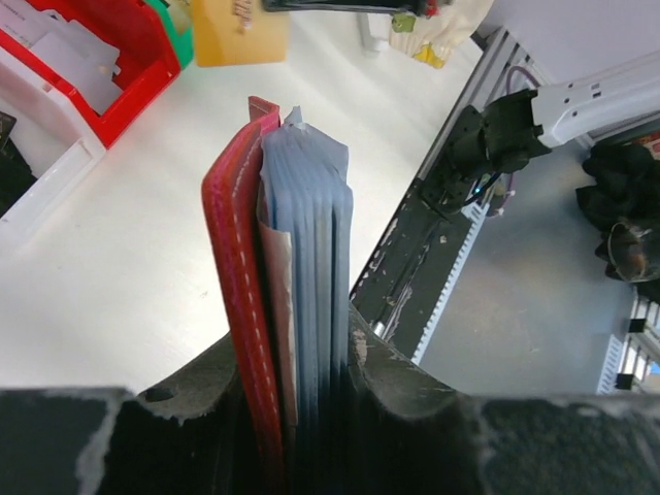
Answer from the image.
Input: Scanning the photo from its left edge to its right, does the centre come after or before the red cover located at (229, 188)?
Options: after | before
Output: after
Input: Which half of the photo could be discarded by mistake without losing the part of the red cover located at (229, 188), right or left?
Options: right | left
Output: right
